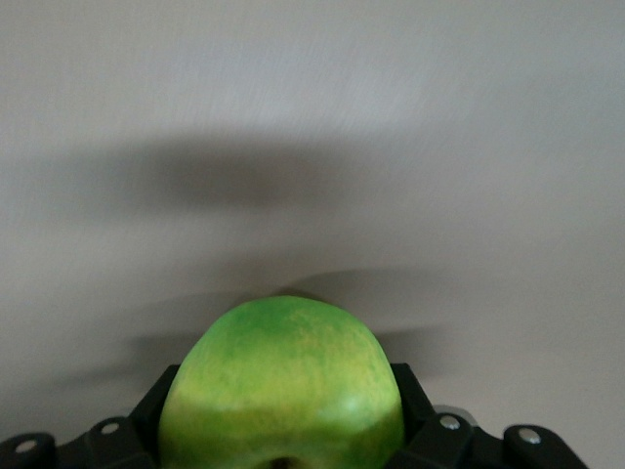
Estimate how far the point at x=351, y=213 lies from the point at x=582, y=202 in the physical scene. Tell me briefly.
The point at x=582, y=202 and the point at x=351, y=213 sit about 9.9 cm from each other.
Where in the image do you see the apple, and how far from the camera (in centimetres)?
x=281, y=392, 10.4 cm
